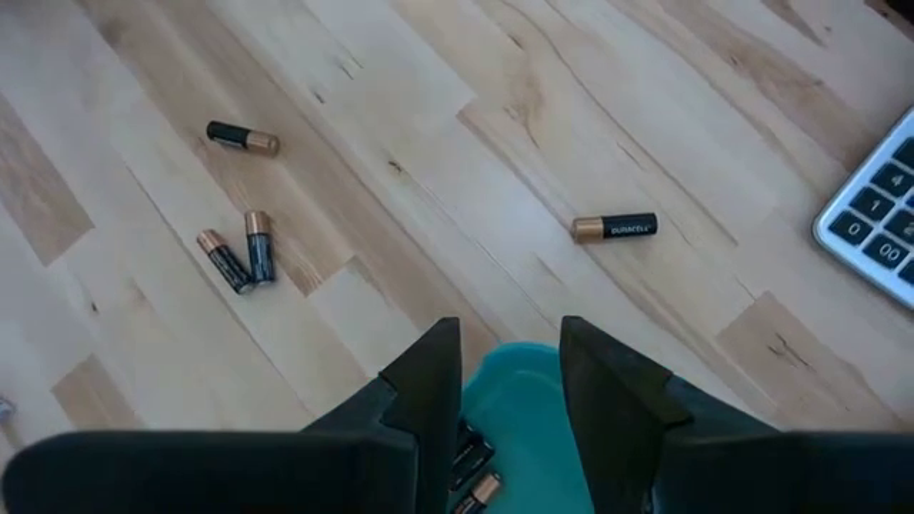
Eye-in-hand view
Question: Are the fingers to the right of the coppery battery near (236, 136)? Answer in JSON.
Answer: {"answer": true}

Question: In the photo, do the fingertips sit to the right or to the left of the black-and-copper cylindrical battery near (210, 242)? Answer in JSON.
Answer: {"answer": "right"}

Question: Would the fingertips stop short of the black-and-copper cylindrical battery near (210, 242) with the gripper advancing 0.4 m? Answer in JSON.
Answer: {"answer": false}

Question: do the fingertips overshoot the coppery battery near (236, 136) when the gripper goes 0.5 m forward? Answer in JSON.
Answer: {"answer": true}

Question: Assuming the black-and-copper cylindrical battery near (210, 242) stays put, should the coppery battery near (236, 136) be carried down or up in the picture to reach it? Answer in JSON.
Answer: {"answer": "down"}

